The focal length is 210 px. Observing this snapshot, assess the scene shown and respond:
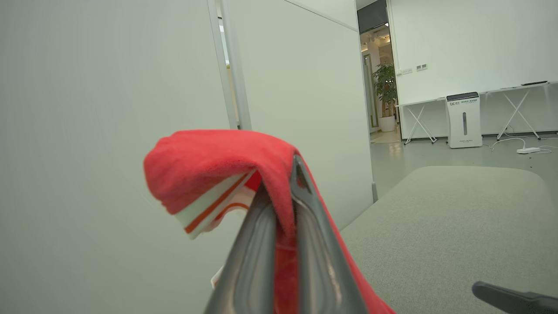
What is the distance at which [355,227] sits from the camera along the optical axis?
2.243 ft

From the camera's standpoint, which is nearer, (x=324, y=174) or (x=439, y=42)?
(x=324, y=174)

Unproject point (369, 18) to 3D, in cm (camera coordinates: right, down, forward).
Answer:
(159.8, -234.9, 374.3)

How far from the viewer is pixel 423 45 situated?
316.1cm

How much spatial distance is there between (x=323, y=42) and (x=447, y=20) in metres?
3.105

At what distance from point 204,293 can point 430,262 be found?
23.38 inches

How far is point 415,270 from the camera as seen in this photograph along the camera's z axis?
0.456m

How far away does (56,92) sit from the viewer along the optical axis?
1.307 feet

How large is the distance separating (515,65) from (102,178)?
13.596 feet

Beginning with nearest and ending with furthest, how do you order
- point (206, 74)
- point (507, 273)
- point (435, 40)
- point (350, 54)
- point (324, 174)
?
point (507, 273) < point (206, 74) < point (324, 174) < point (350, 54) < point (435, 40)

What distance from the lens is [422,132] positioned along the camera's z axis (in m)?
3.602

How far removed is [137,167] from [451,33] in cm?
402.3

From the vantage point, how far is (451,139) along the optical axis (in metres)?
2.894

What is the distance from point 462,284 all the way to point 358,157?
919 mm

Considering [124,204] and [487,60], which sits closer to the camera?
[124,204]

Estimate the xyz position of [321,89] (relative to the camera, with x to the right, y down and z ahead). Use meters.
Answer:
(0.205, -0.294, 1.031)

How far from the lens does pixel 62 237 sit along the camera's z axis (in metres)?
0.403

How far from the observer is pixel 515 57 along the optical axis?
8.300 feet

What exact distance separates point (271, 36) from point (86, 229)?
31.68 inches

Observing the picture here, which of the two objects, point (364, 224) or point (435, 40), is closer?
point (364, 224)

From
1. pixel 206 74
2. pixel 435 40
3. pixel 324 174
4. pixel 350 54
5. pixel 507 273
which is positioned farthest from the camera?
pixel 435 40

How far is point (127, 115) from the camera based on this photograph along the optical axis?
0.488 m

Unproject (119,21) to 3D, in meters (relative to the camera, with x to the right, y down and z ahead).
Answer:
(-0.368, -0.297, 0.473)
